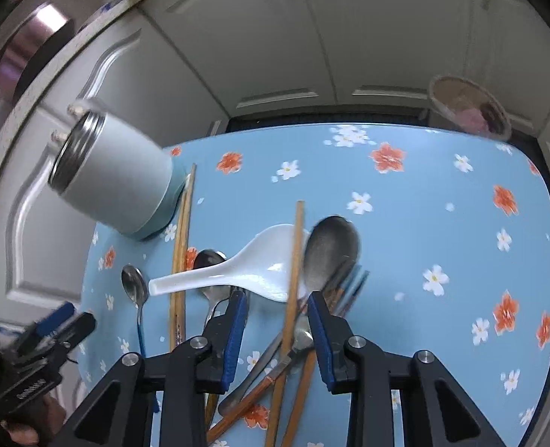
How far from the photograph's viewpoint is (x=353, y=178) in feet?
0.572

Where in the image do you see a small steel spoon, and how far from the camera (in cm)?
[216,293], 17.6 cm

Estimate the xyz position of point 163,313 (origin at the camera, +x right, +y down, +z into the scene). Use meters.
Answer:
(-0.107, 0.085, 0.192)

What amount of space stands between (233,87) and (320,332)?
89.9 centimetres

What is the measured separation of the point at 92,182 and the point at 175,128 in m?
0.604

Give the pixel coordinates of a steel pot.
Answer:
[34,49]

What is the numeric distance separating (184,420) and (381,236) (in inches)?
6.12

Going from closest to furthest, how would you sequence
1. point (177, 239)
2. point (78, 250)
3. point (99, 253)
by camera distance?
point (177, 239) < point (99, 253) < point (78, 250)

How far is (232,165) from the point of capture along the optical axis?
22.2 cm

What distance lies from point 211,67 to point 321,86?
39.6 cm

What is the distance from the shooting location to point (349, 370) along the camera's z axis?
61mm

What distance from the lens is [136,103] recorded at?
19.57 inches

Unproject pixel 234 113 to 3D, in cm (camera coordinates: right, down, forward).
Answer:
(-16.9, -47.5, 90.4)

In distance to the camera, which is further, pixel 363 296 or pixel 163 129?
pixel 163 129

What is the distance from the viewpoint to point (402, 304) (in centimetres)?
13.1

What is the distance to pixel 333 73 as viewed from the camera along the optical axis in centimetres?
63.2

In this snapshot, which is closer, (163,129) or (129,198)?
(129,198)

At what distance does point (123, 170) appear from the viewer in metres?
0.164

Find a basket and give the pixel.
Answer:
[470,105]

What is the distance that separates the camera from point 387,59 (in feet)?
1.681
